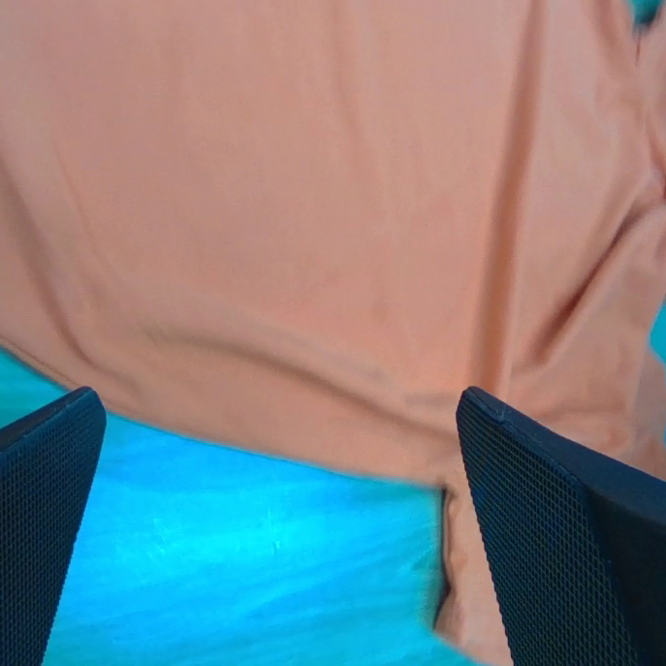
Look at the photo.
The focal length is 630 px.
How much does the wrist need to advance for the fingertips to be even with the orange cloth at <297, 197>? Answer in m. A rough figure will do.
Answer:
0.15m
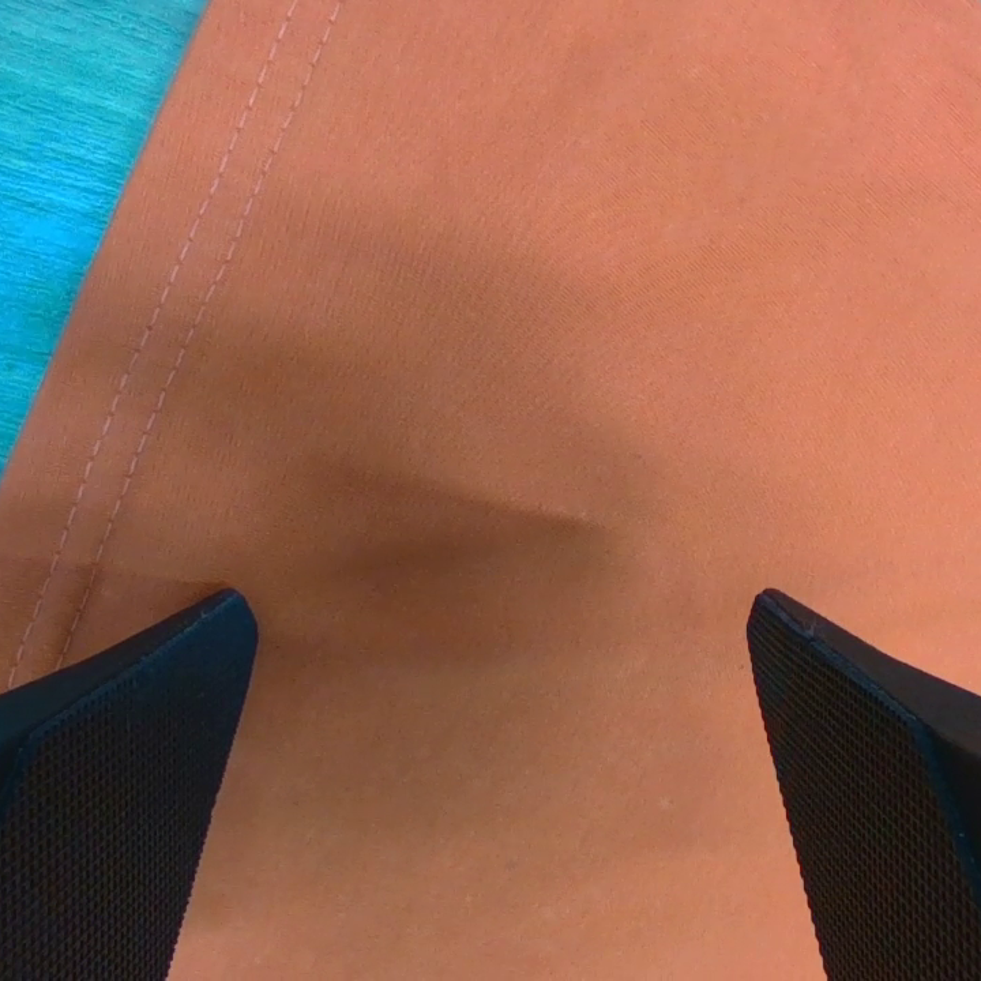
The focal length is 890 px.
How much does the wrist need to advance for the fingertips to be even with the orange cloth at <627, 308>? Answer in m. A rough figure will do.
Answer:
0.05m
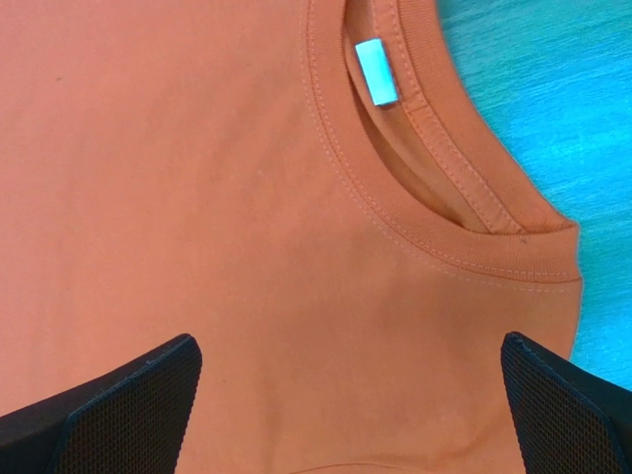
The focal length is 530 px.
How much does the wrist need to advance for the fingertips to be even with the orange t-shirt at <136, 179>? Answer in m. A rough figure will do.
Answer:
0.14m
